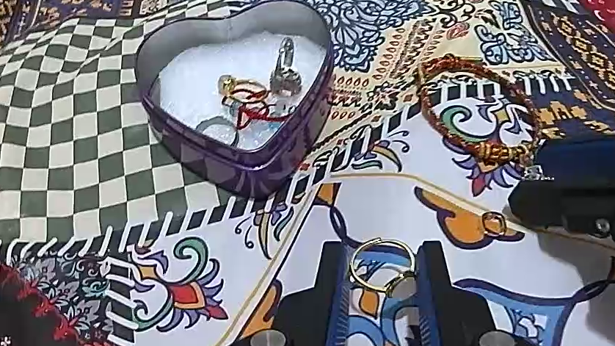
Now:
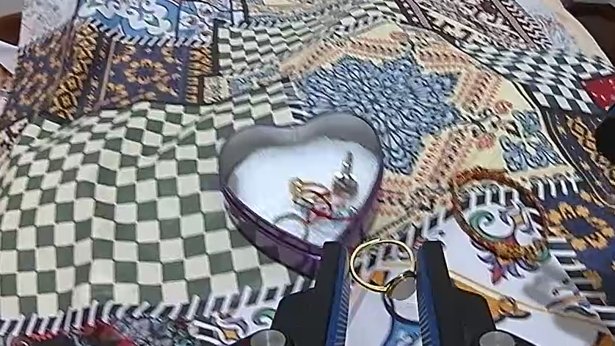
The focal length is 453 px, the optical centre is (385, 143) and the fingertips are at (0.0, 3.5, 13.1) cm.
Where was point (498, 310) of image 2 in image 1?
[482, 229]
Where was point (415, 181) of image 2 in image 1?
[373, 78]
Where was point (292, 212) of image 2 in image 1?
[220, 116]
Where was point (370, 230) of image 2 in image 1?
[319, 137]
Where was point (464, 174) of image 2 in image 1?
[433, 63]
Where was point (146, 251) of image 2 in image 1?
[58, 178]
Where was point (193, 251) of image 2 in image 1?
[109, 174]
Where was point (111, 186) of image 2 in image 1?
[26, 107]
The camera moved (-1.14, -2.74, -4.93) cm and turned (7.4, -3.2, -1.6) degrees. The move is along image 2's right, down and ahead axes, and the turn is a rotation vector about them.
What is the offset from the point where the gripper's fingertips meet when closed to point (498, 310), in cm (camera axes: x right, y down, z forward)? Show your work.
Match in image 1: (482, 229)
Lens distortion: too large to triangulate
Estimated depth ≈ 20.1 cm
Right of the camera ≈ 5.4 cm
Down from the camera ≈ 8.0 cm
Offset = (right, down, depth) − fingertips = (5.4, 8.0, 20.1) − (0.0, 3.5, 13.1) = (5.4, 4.5, 7.0) cm
If I closed now, would that point be between the fingertips? no
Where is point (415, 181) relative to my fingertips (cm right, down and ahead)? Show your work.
Match in image 1: (373, 78)
Lens distortion: small
With the camera's turn undone = (373, 78) rotated by (-7.4, 3.2, 1.6) degrees = (399, 137)
Disparity in y = 137 − 181 = -44 px
Pixels from centre = 137 − 143 = -6 px
Depth = (focal length × move down − pixels from centre × move ahead) / disparity = (453 × (-2.74) − (-6) × (-4.93)) / (-44) = (-1241.22 − 29.58) / (-44) = -1270.8 / (-44) = 28.9 cm
Right of the camera = (x − centre x) × depth / focal length = (415 − 385) × 28.9 / 453 = 1.9 cm
Down from the camera = (y − centre y) × depth / focal length = (181 − 143) × 28.9 / 453 = 2.4 cm
Offset = (right, down, depth) − fingertips = (1.9, 2.4, 28.9) − (0.0, 3.5, 13.1) = (1.9, -1.1, 15.8) cm
If I closed now, would that point be between the fingertips? no
